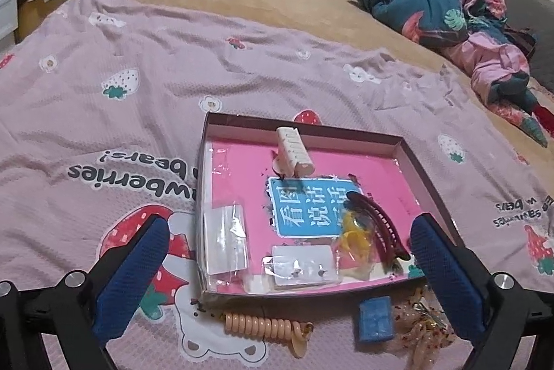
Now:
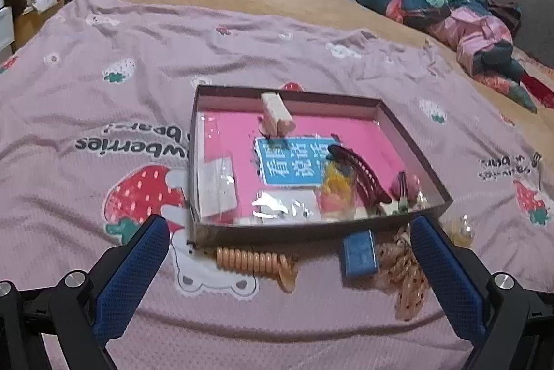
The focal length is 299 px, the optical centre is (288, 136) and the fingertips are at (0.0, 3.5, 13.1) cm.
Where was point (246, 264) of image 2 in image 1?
[257, 331]
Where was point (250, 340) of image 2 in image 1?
out of view
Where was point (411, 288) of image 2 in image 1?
[424, 354]
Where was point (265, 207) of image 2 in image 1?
[278, 265]
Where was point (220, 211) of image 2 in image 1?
[230, 270]
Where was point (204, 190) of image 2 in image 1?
[211, 243]
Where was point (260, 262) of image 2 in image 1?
[272, 329]
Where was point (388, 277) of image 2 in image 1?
[402, 342]
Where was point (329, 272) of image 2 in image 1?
[342, 336]
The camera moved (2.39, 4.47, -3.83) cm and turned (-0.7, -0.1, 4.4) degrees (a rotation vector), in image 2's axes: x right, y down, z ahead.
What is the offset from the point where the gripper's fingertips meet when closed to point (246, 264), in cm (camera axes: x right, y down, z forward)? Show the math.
Match in image 1: (257, 331)
Lens distortion: too large to triangulate
Depth ~ 24.4 cm
Right of the camera ~ -3.6 cm
Down from the camera ~ 11.3 cm
Offset = (right, down, depth) - fingertips = (-3.6, 11.3, 24.4) - (0.0, 3.5, 13.1) = (-3.6, 7.8, 11.3) cm
Would closing now pinch that exact spot? no
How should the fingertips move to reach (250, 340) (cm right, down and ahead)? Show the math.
Match in image 1: out of view, so can't triangulate
Depth ~ 19.9 cm
Right of the camera ~ -3.0 cm
Down from the camera ~ 16.5 cm
Offset = (right, down, depth) - fingertips = (-3.0, 16.5, 19.9) - (0.0, 3.5, 13.1) = (-3.0, 13.0, 6.8) cm
Would closing now pinch that exact spot? no
